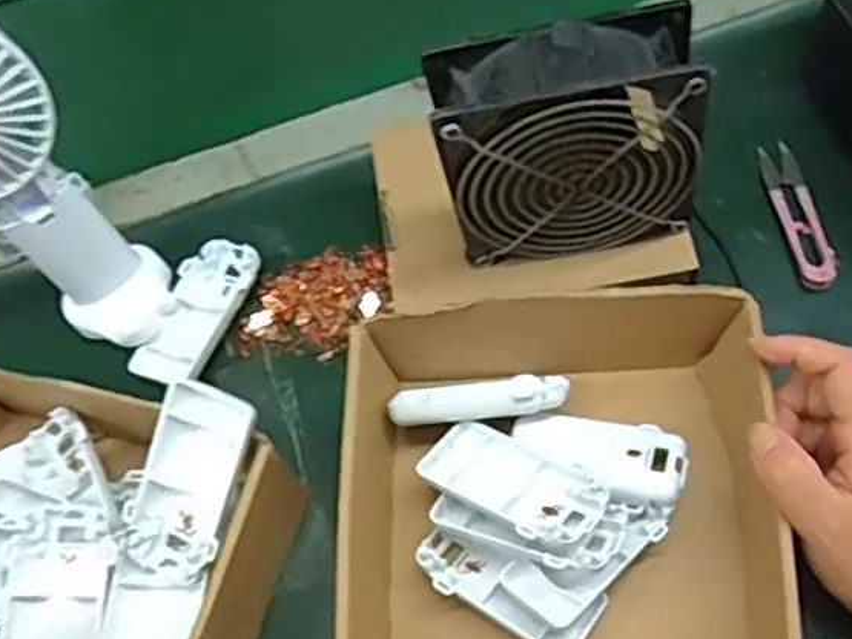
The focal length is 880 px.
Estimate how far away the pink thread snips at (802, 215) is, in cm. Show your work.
Opposite edges: (775, 145), (829, 288)
True size: about 9.1 cm
Size in pixels = sqrt((829 - 775)^2 + (288 - 145)^2) = 153 px
Depth = focal length * true size / size in pixels = 880 * 9.1 / 153 = 52.3 cm
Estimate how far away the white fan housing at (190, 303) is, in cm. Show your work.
Opposite edges: (236, 242), (155, 383)
True size: about 9.6 cm
Size in pixels = sqrt((236 - 155)^2 + (383 - 242)^2) = 163 px
Depth = focal length * true size / size in pixels = 880 * 9.6 / 163 = 51.8 cm
